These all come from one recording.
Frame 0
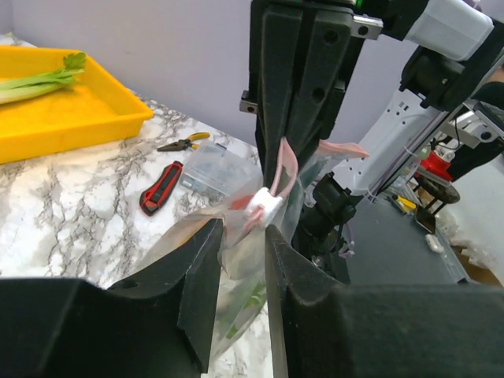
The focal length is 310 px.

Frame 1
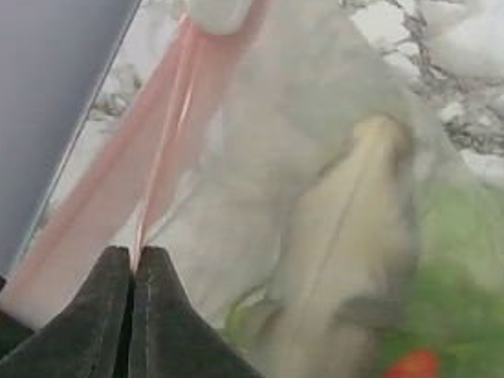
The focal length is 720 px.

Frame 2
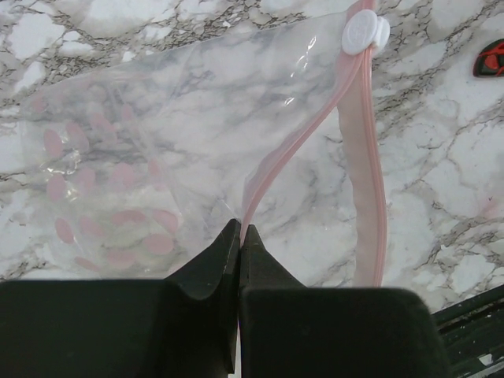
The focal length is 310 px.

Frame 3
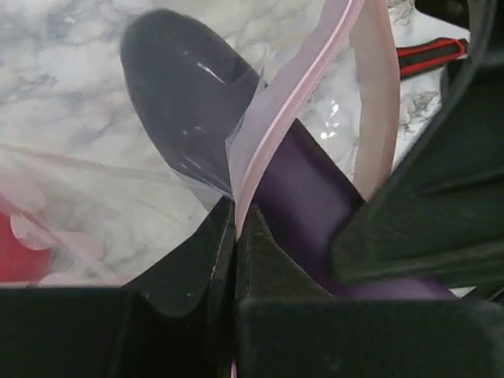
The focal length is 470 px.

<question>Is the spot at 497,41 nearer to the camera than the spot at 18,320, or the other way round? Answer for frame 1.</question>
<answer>spot at 18,320</answer>
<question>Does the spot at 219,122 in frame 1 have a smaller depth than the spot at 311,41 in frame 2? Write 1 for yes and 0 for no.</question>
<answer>1</answer>
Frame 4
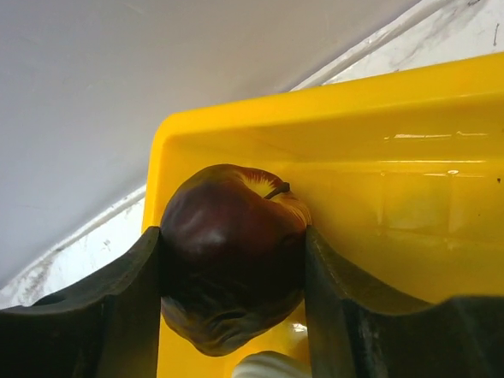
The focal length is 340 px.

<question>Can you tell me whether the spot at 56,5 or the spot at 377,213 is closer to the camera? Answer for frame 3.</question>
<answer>spot at 377,213</answer>
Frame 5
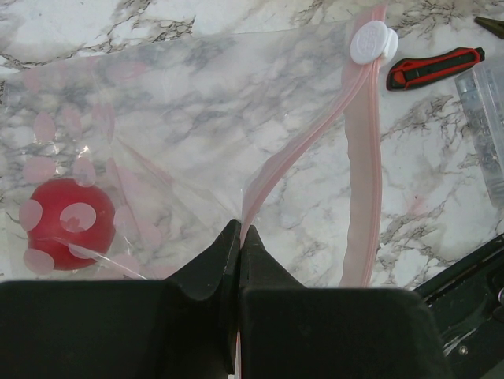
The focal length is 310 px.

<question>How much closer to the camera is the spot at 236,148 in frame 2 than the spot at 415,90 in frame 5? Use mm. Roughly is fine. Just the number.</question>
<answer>76</answer>
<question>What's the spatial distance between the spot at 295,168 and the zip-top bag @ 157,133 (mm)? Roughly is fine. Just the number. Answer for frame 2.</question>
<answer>156</answer>
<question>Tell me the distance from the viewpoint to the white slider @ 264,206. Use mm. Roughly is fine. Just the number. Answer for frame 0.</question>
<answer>190</answer>
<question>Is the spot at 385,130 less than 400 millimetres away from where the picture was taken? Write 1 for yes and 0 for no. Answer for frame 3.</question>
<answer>1</answer>
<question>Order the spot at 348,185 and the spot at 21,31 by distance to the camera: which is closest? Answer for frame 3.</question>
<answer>spot at 348,185</answer>
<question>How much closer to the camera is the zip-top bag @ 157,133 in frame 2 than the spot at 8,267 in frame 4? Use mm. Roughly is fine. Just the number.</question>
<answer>202</answer>
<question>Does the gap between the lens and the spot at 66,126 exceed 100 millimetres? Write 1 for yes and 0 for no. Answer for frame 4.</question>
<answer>1</answer>
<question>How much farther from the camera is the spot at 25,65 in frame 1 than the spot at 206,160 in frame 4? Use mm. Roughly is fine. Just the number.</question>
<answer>500</answer>
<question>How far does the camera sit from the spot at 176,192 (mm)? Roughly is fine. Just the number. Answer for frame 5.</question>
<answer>344</answer>
